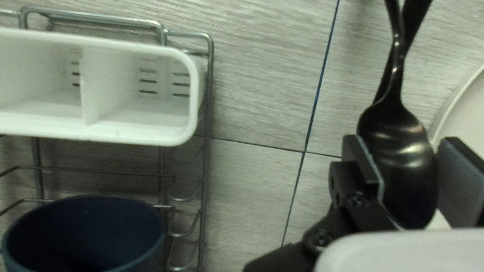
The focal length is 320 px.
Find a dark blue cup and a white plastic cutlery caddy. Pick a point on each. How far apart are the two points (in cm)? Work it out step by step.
Dark blue cup: at (81, 246), depth ~ 23.7 cm
White plastic cutlery caddy: at (85, 84), depth ~ 14.7 cm
Offset across the image ~ 11.2 cm
Depth offset = 23.7 - 14.7 = 9.0 cm
Straight-line distance = sqrt(offset across the image**2 + depth offset**2) = sqrt(11.2**2 + 9.0**2) = 14.4 cm
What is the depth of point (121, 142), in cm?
14.8
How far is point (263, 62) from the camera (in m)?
0.242
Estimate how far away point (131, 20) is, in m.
0.220
